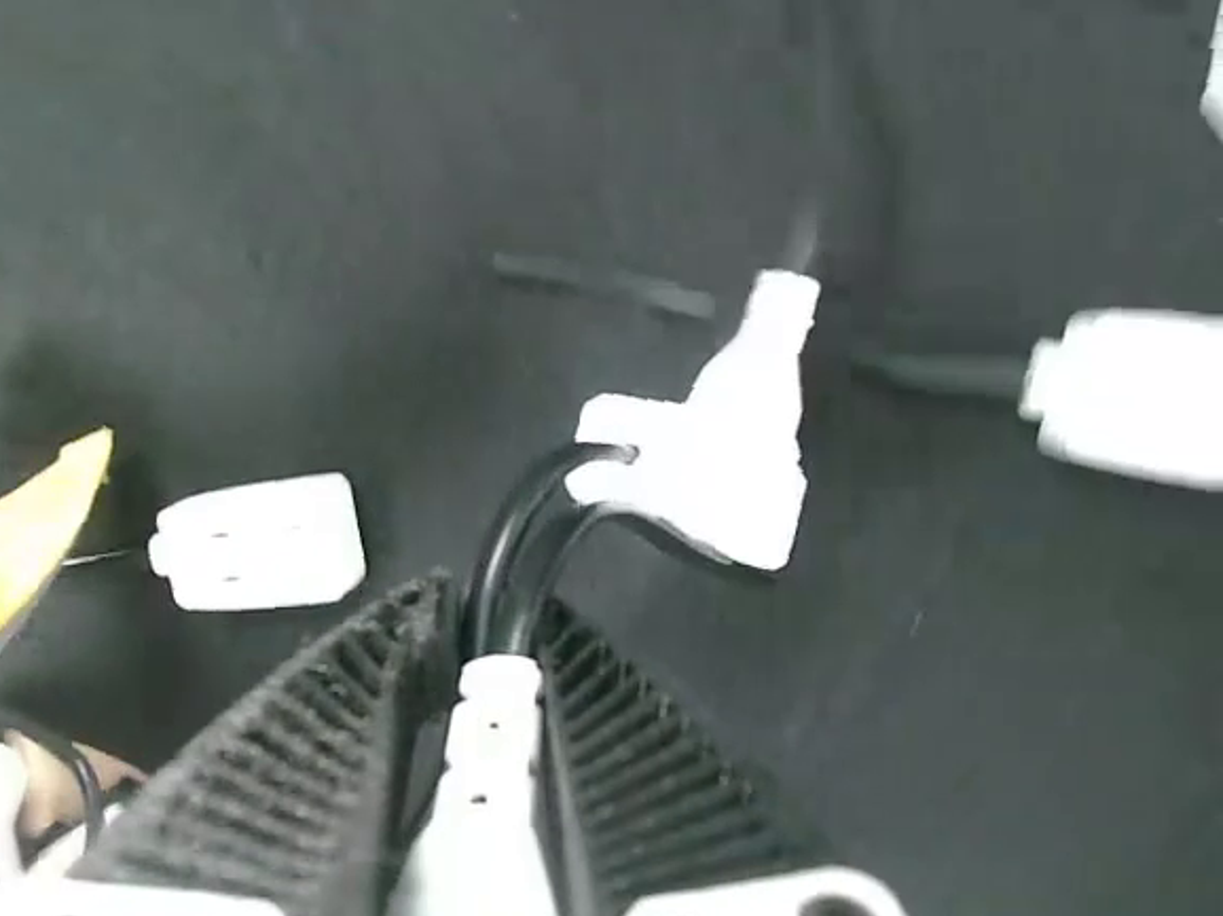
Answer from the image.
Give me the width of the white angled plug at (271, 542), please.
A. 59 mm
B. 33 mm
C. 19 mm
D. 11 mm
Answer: B. 33 mm
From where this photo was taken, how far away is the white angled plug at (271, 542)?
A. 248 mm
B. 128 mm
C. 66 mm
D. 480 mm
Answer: A. 248 mm
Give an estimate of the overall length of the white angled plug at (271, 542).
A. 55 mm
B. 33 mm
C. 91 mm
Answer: A. 55 mm
